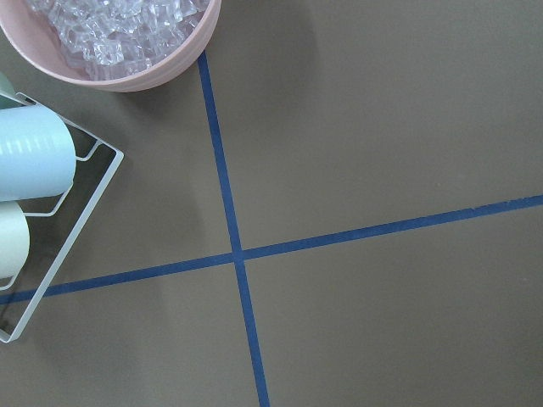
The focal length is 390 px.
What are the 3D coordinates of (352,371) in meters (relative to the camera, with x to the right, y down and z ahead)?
(0.078, 0.161, 0.382)

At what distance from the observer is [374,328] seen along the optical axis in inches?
15.05

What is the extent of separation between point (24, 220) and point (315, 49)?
308mm

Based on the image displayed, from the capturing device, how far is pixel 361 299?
1.262 ft

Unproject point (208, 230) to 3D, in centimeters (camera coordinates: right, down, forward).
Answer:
(-6.4, 2.5, 40.0)

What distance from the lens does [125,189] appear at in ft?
1.339

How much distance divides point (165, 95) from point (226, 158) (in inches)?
3.62

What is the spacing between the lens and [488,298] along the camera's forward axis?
0.376 metres

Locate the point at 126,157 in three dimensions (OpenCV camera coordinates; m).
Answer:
(-0.150, -0.050, 0.410)

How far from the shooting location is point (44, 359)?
1.329ft

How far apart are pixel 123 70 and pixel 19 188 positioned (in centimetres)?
13.3

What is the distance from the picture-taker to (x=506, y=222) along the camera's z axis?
0.378m

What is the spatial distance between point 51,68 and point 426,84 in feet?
1.137

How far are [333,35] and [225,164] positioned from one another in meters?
0.172

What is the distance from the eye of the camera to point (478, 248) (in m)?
0.379

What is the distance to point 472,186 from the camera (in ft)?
1.255

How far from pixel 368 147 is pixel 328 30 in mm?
126

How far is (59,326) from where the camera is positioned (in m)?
0.406
